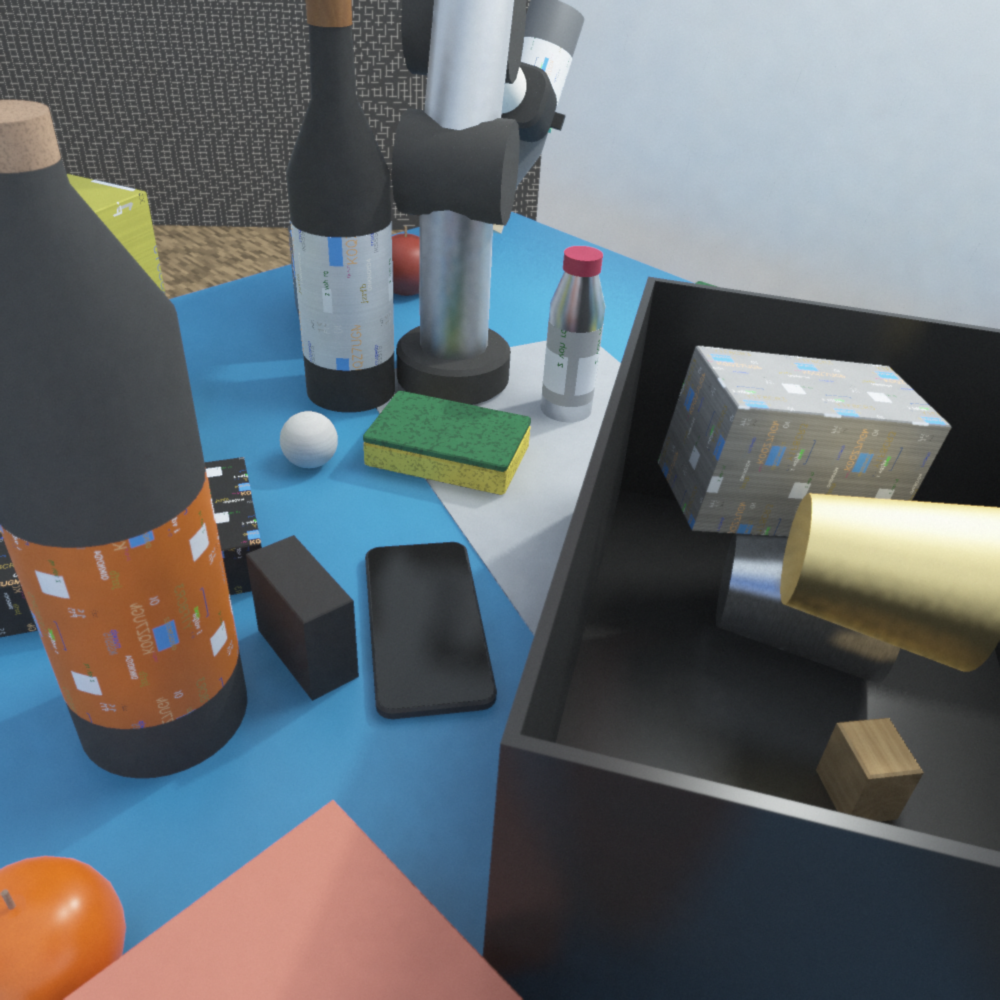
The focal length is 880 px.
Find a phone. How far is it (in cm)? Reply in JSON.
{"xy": [426, 632], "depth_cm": 53.1}
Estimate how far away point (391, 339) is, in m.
0.73
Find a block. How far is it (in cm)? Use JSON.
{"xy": [869, 770], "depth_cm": 42.1}
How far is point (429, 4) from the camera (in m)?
0.65
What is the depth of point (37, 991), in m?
0.32
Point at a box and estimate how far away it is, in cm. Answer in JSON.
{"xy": [791, 438], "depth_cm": 45.6}
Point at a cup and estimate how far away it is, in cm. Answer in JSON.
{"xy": [899, 573], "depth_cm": 40.6}
